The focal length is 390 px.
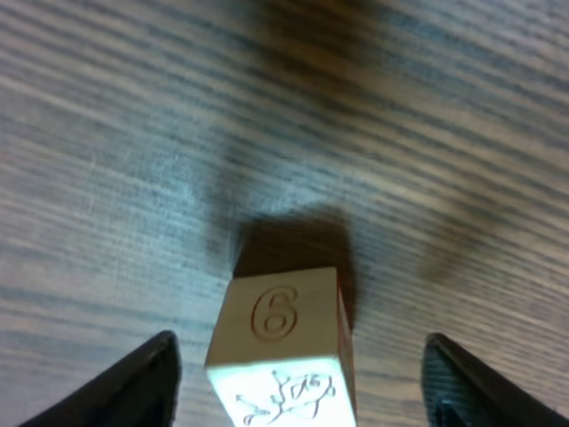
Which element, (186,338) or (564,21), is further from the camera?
(186,338)

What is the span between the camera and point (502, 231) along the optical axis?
0.09 m

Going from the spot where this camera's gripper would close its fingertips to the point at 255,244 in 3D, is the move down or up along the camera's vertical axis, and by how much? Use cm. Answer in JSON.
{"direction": "up", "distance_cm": 2.6}

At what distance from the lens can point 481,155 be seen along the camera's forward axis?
0.277 feet

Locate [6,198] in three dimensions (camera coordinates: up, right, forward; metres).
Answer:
(0.004, -0.073, 0.103)

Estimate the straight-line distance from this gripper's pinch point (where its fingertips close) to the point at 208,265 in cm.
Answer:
3.5

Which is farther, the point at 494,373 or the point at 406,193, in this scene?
the point at 406,193

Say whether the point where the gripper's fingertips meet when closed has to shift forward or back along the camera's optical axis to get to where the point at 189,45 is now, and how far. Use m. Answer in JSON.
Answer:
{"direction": "back", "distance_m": 0.017}

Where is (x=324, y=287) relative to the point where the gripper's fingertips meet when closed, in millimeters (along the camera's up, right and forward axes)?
(16, 7, 3)

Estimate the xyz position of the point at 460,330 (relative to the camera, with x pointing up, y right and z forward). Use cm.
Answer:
(-3.5, 5.3, 11.4)

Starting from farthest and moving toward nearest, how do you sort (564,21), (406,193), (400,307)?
(400,307) → (406,193) → (564,21)

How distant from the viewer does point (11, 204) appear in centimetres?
10.4

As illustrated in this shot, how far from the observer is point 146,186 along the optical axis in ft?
0.32

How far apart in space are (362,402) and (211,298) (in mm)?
70

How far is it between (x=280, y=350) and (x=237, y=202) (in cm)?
3.7

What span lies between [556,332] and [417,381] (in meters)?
0.05

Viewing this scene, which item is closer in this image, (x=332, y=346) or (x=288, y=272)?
(x=332, y=346)

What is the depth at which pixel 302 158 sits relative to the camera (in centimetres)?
8.9

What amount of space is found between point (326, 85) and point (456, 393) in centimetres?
6.7

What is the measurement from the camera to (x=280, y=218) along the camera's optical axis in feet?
0.32

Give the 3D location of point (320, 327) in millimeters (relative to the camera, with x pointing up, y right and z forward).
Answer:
(-26, 8, 87)

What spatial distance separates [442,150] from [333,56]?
0.105ft

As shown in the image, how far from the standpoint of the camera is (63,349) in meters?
0.14

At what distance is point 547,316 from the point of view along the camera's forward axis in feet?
0.36

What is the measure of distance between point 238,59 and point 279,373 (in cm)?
6.6

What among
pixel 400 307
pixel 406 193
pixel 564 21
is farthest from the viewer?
pixel 400 307

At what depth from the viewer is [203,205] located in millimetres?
98
